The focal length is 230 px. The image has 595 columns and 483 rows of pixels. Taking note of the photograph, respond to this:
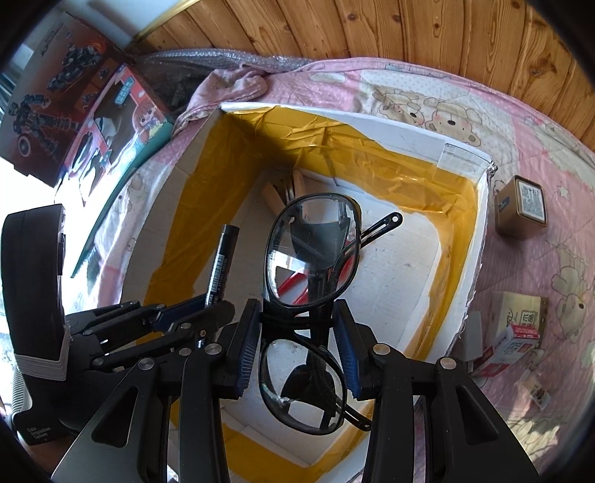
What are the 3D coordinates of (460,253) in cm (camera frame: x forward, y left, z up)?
(11.8, -10.5, -0.4)

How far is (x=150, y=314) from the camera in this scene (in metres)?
0.14

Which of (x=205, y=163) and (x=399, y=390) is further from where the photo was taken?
(x=205, y=163)

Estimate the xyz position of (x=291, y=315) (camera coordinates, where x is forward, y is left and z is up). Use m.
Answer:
(0.112, 0.002, -0.035)

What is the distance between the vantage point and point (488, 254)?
174 millimetres

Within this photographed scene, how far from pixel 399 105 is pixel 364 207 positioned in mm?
171

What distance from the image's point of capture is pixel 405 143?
0.402 feet

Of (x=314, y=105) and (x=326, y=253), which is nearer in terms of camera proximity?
(x=326, y=253)

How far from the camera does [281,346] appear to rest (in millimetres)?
112

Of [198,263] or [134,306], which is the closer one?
[134,306]

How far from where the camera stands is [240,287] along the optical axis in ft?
0.83

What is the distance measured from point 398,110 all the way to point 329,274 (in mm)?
265

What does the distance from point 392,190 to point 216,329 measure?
0.607 feet

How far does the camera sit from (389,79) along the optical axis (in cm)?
25.8

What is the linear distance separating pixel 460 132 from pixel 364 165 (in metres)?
0.18

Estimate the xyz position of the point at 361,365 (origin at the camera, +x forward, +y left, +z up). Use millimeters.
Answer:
(72, -24, -43)

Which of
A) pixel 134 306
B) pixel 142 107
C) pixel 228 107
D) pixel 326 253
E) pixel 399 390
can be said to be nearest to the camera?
pixel 399 390

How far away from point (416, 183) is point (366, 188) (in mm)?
64

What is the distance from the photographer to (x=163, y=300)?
21.1 cm

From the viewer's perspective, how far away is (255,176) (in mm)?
267

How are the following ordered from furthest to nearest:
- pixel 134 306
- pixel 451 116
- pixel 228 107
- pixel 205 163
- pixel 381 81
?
pixel 381 81 > pixel 451 116 > pixel 205 163 > pixel 228 107 > pixel 134 306

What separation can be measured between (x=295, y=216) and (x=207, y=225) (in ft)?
0.46

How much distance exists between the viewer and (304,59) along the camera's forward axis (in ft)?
1.04
